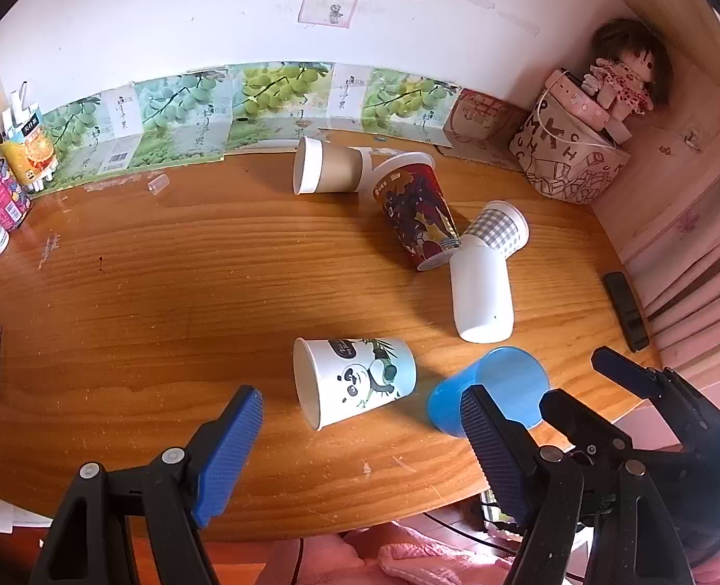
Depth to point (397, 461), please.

254 mm

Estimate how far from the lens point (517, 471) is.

66 mm

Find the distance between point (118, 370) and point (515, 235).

448 mm

